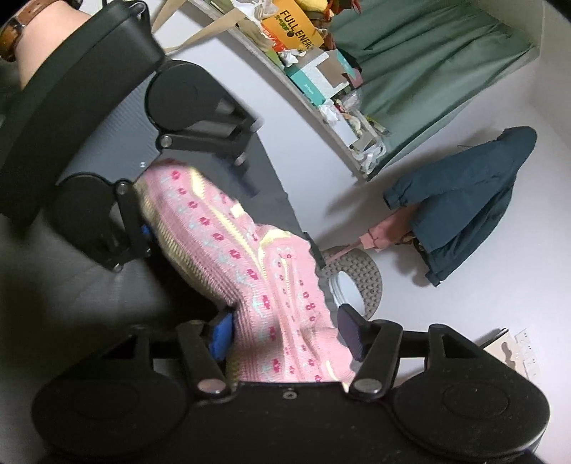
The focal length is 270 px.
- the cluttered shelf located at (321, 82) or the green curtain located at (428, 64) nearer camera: the cluttered shelf
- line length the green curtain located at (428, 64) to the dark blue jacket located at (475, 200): 721 mm
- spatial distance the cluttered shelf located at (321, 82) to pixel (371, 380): 908 mm
